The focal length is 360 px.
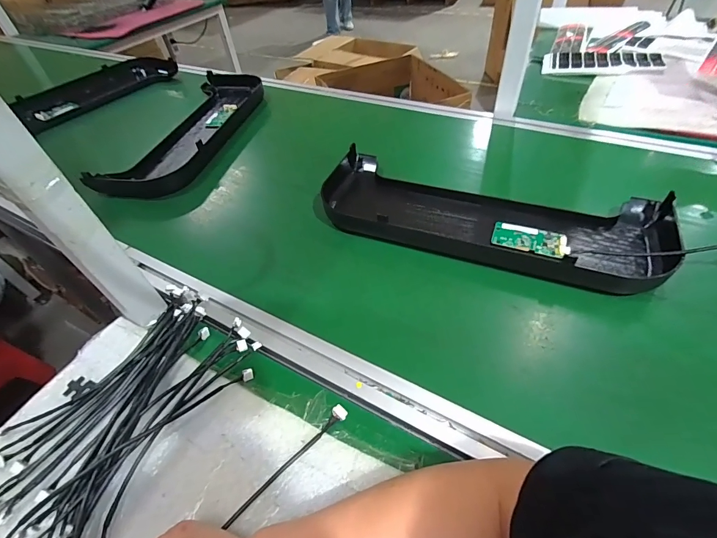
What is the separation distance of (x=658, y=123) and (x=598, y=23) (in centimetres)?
69.6

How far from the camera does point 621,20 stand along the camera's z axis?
110.3cm

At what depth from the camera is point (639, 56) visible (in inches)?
33.79

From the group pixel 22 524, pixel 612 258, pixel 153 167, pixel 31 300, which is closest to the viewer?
pixel 22 524

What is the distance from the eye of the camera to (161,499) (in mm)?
321

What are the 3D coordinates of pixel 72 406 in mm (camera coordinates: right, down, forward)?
(-310, 148, 385)

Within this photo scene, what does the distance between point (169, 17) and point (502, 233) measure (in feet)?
6.87

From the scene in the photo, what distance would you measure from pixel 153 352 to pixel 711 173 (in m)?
0.89

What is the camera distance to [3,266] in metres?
1.50

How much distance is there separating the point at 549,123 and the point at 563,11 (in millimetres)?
739

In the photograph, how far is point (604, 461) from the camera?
233 mm

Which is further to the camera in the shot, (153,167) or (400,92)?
(400,92)

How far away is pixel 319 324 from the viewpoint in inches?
18.07

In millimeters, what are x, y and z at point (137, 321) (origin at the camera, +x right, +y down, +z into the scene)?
(-281, 67, 453)

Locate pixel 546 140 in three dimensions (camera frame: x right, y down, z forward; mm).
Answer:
(363, -249, 689)

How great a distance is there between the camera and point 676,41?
3.053 feet

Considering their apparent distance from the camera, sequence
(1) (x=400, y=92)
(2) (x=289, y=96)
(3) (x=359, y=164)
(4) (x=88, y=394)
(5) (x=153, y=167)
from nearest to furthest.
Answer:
1. (4) (x=88, y=394)
2. (3) (x=359, y=164)
3. (5) (x=153, y=167)
4. (2) (x=289, y=96)
5. (1) (x=400, y=92)

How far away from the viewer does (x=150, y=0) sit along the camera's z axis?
1739 millimetres

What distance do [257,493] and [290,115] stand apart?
79.1 cm

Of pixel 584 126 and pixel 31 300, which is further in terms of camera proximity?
pixel 31 300

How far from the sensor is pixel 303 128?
83.6cm

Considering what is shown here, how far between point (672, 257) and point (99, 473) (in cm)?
67.3

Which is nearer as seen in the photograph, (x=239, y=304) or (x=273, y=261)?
(x=239, y=304)
